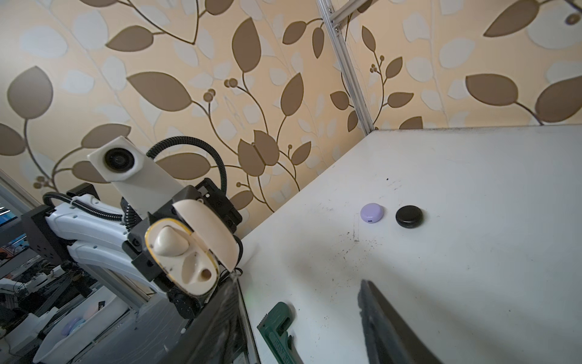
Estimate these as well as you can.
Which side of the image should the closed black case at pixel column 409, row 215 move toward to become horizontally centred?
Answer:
left
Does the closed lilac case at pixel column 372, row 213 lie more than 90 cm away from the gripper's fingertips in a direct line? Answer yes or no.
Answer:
No
